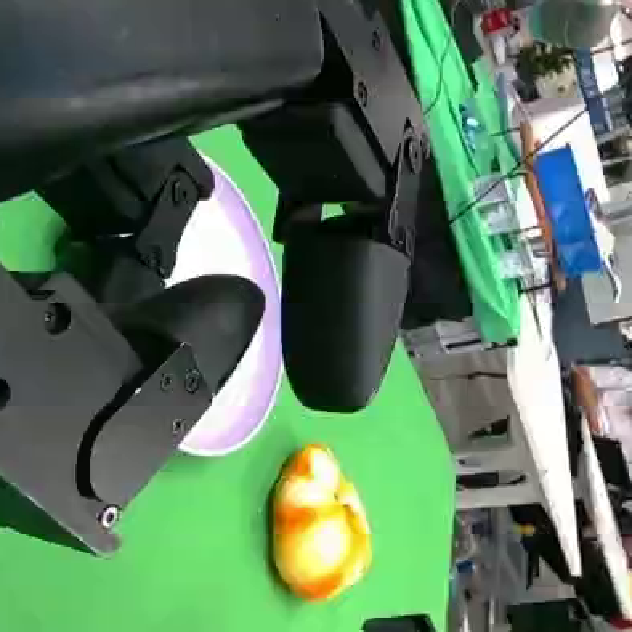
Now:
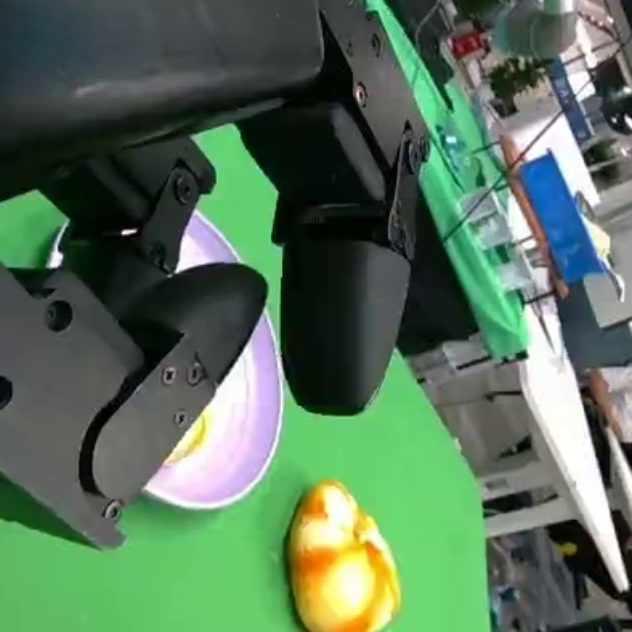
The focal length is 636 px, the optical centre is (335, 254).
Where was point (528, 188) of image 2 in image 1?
[541, 179]
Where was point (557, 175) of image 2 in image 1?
[572, 170]
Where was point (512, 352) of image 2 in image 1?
[502, 338]
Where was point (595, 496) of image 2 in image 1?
[562, 484]
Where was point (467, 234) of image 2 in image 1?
[475, 218]
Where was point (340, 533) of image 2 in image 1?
[323, 494]
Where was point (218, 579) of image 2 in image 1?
[206, 524]
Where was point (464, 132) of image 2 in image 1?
[485, 114]
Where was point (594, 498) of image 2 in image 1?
[560, 485]
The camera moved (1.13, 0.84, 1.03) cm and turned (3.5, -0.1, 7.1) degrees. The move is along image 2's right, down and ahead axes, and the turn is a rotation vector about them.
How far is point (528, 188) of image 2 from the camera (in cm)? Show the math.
In image 1: (541, 179)
Lens distortion: small
Without the rotation = (541, 179) rotated by (-3.5, 0.1, -7.1) degrees = (532, 193)
Parallax in y = 193 - 188 = 5 px, too small to triangulate
Depth by eye: about 105.7 cm
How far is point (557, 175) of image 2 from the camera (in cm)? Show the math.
In image 1: (572, 170)
Lens distortion: small
Without the rotation = (572, 170) rotated by (-3.5, 0.1, -7.1) degrees = (562, 181)
Parallax in y = 181 - 175 = 6 px, too small to triangulate
Depth by eye: about 104.5 cm
